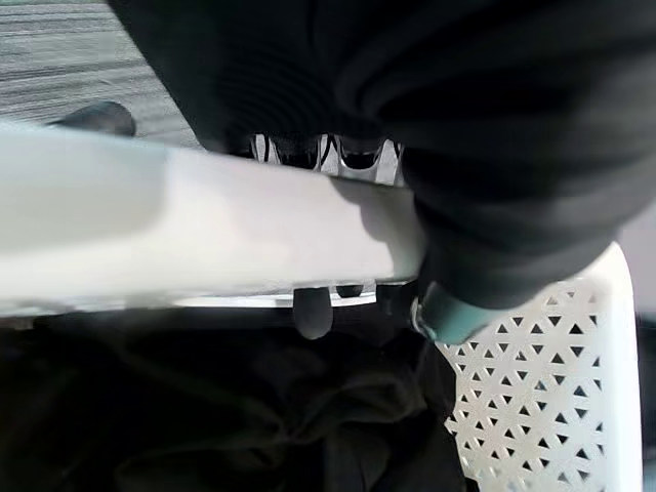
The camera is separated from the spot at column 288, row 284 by 7.1 cm.
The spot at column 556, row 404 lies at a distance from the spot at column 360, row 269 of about 17.1 cm.
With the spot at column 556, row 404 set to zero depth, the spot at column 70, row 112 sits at 31.6 cm.
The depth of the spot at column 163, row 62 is 6.2 cm.
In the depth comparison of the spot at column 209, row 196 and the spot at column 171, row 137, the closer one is the spot at column 209, row 196.
